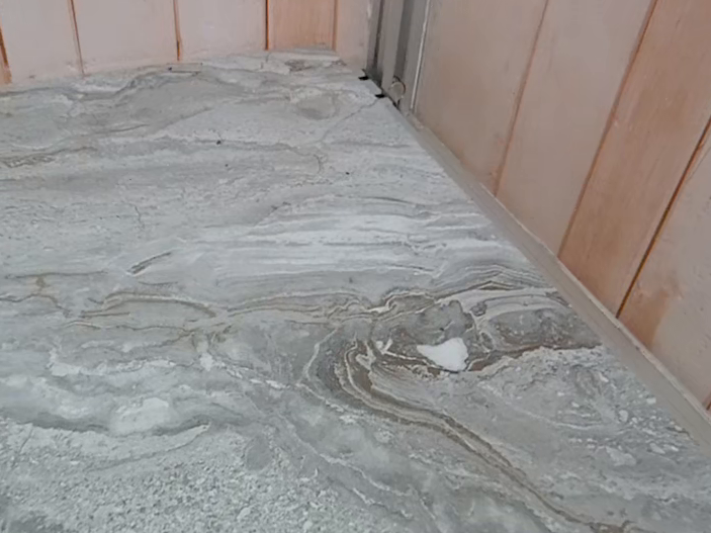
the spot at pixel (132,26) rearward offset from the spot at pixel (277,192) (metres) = 0.102
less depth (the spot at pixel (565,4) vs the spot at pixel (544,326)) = spot at pixel (544,326)
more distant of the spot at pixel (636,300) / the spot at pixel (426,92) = spot at pixel (426,92)
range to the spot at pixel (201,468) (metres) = 0.237
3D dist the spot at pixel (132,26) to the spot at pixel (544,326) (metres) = 0.343
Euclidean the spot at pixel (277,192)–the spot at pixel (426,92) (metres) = 0.204
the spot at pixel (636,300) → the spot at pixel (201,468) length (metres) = 0.255
